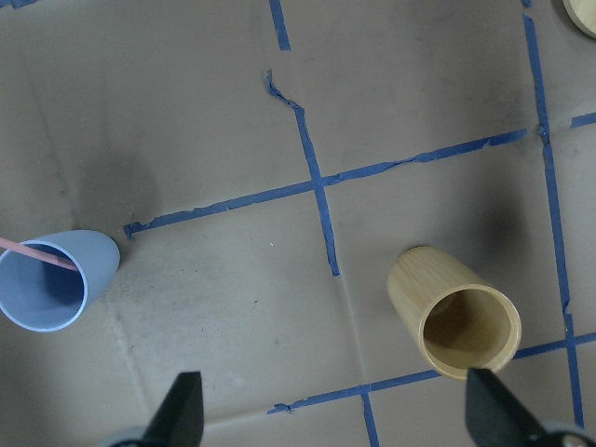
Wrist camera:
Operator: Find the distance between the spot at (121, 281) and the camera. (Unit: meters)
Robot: 0.461m
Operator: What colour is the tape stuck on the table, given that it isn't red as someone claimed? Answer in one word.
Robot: Blue
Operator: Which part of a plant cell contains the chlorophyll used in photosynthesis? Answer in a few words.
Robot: The chloroplasts
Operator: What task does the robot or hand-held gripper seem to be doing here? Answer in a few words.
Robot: Picking up or arranging cups
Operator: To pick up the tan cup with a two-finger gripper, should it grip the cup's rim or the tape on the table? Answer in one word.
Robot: Rim
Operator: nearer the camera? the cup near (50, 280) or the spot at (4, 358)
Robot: The cup near (50, 280)
